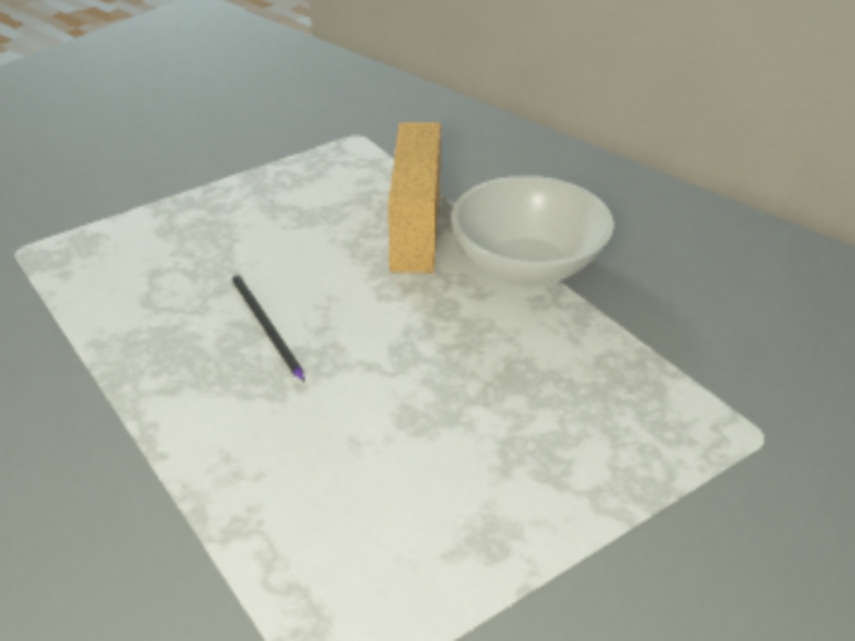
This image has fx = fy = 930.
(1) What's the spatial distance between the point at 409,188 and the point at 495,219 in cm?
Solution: approx. 8.0 cm
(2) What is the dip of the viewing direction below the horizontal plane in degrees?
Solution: approx. 39 deg
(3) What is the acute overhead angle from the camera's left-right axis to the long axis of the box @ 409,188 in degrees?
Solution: approx. 87 deg
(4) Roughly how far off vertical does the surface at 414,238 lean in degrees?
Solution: approx. 0 deg
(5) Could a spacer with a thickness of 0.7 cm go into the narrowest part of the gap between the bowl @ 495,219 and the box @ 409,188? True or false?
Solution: true
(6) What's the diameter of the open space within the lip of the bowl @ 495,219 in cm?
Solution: approx. 9.9 cm
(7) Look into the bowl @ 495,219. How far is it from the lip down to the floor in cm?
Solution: approx. 3.4 cm
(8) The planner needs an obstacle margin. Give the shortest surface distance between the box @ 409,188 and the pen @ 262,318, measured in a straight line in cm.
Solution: approx. 9.4 cm
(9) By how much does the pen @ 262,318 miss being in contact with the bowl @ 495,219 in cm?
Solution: approx. 13.4 cm
